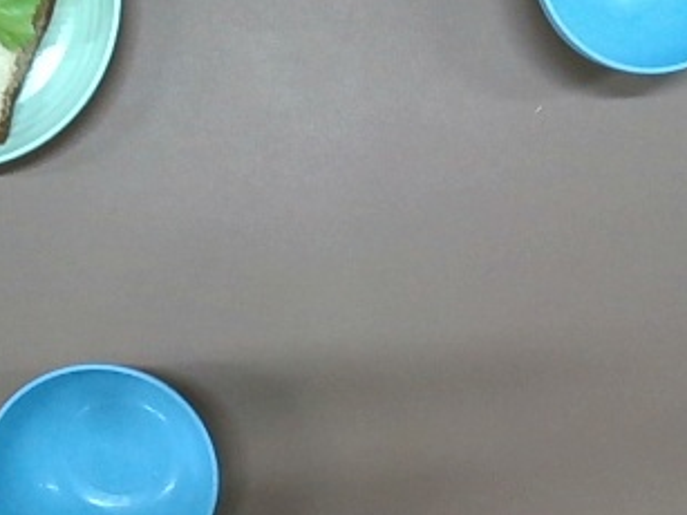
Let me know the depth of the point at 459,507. It's about 55.3 cm away.
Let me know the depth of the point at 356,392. It's about 54.4 cm away.
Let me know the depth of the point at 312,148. It's about 53.3 cm away.
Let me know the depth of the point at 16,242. It's about 52.6 cm away.
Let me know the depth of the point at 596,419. It's about 55.4 cm away.
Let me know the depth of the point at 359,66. It's about 53.2 cm away.
